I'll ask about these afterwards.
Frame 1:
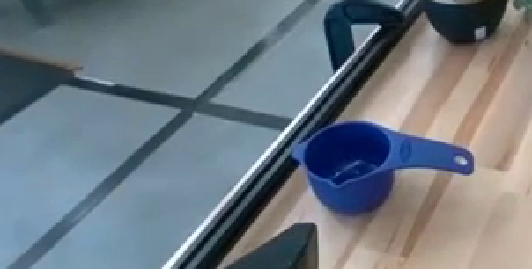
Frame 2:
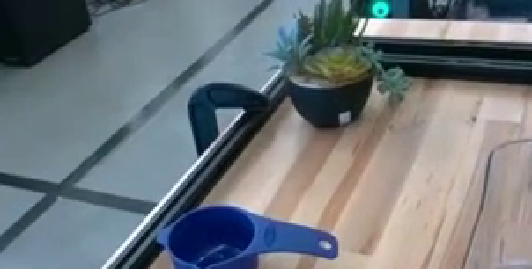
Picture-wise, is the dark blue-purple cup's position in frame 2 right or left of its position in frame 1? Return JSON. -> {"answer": "left"}
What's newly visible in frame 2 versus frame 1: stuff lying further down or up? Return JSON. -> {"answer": "up"}
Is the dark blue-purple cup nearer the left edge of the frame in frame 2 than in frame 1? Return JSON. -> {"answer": "yes"}
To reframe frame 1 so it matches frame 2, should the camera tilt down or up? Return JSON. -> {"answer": "up"}
